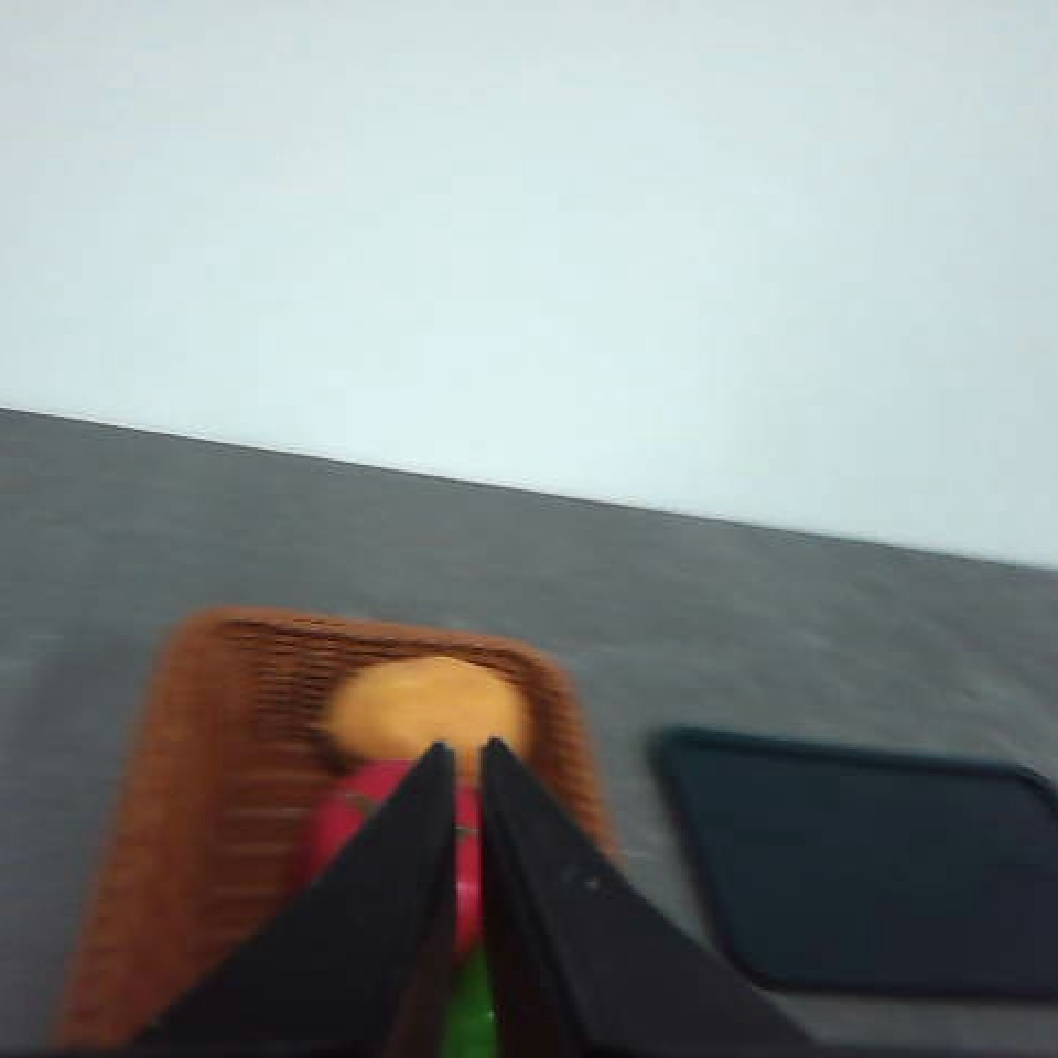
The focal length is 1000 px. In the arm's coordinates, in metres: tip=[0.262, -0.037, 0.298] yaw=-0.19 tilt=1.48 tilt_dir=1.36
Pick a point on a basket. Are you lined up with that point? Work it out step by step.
Basket: at (210, 816)
Going straight down, the gripper lands: below the image
Gap right in the image ≈ -0.062 m
Gap up in the image ≈ 0.240 m
Image right, in the arm's axes = (cos(yaw), sin(yaw)) = (cos(-0.19), sin(-0.19)) = (0.982, -0.189)
Image up, in the arm's axes = (-sin(yaw), cos(yaw)) = (0.189, 0.982)
Move = gap right × image right + gap up × image up = -0.062 × (0.982, -0.189) + 0.240 × (0.189, 0.982) = (-0.016, 0.247) m
New position = tip + move = (0.262, -0.037) + (-0.016, 0.247) = (0.246, 0.210) m
Length of the move = √((-0.016)² + 0.247²) = 0.248 m
Lined up (within 0.02 m)? 0.248 ≥ 0.02, so no
